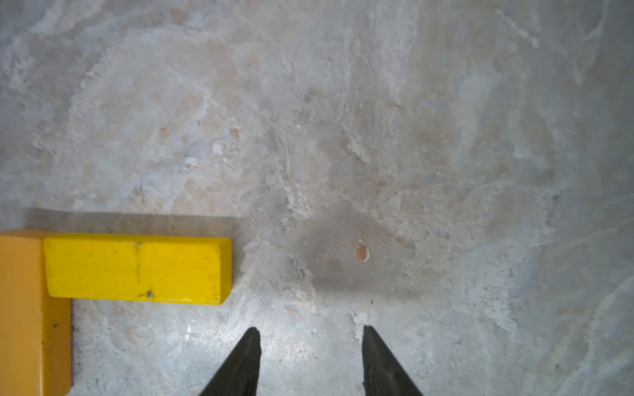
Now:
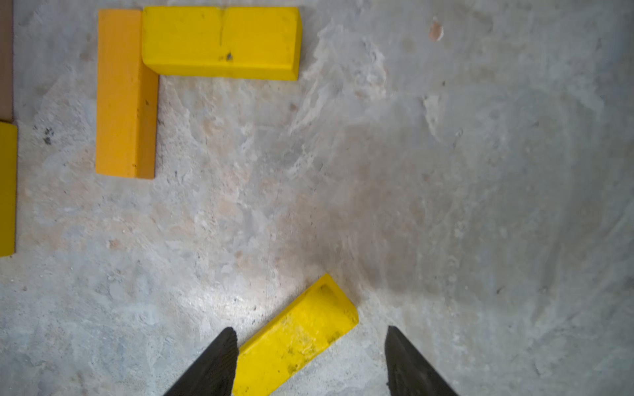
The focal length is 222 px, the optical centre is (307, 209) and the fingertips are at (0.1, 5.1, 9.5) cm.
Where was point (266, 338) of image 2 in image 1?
out of view
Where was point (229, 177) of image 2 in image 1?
[158, 385]
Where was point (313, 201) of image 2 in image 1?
out of view
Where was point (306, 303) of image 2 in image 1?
out of view
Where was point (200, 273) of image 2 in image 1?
out of view
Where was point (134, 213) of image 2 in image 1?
out of view
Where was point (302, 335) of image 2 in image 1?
out of view
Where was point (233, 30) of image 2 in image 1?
[151, 267]
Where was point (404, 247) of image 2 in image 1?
out of view
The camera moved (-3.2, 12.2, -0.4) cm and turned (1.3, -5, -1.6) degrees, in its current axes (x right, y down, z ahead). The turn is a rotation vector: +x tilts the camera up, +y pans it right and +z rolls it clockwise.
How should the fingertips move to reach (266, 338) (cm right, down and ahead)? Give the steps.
Same point in image 1: out of view, so can't triangulate
Depth by eye ≈ 13.5 cm
Right of the camera ≈ -2.5 cm
Down from the camera ≈ 7.3 cm
Offset = (right, down, depth) − fingertips = (-2.5, 7.3, 13.5) − (0.1, 5.1, 9.5) = (-2.6, 2.2, 4.0) cm
Is that point where the fingertips would close? no
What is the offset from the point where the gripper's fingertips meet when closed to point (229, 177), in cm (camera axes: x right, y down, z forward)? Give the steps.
Same point in image 1: (158, 385)
Lens distortion: small
Corrected for the turn = (158, 385) rotated by (-1.3, 5, 1.6) degrees = (178, 380)
Disparity in y = 380 − 177 = 203 px
Pixels from centre = 380 − 209 = 171 px
Depth = (focal length × move down − pixels from centre × move ahead) / disparity = (222 × 12.2 − 171 × (-0.4)) / 203 = (2708.4 − (-68.4)) / 203 = 2776.8 / 203 = 13.7 cm
Right of the camera = (x − centre x) × depth / focal length = (229 − 307) × 13.7 / 222 = -4.8 cm
Down from the camera = (y − centre y) × depth / focal length = (177 − 209) × 13.7 / 222 = -2.0 cm
Offset = (right, down, depth) − fingertips = (-4.8, -2.0, 13.7) − (0.1, 5.1, 9.5) = (-4.9, -7.1, 4.2) cm
Is that point where the fingertips would close? no
